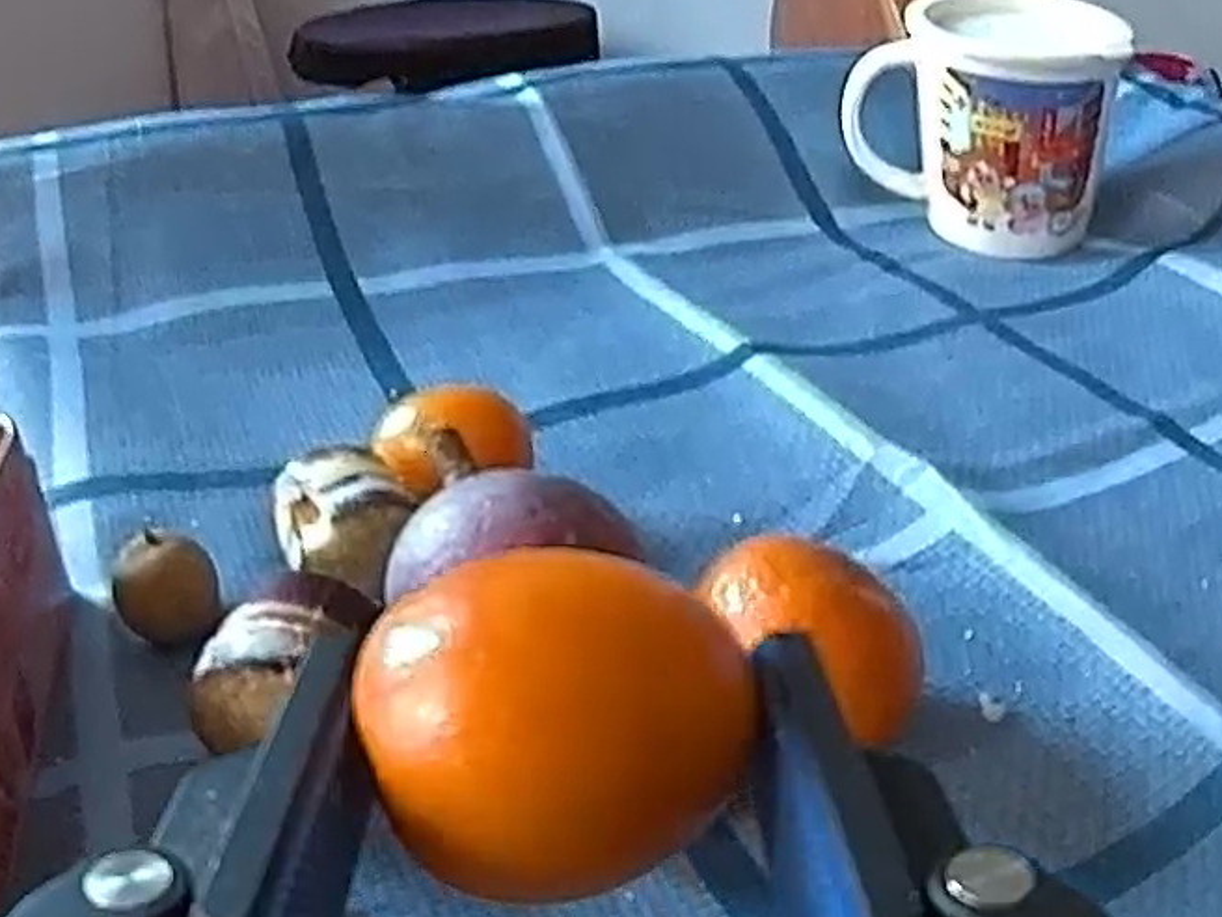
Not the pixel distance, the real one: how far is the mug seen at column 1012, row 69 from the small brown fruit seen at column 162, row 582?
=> about 35 centimetres
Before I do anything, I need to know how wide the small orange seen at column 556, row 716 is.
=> about 3 centimetres
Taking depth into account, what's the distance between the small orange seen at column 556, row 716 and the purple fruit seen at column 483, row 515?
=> about 12 centimetres
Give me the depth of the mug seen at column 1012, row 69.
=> about 40 centimetres
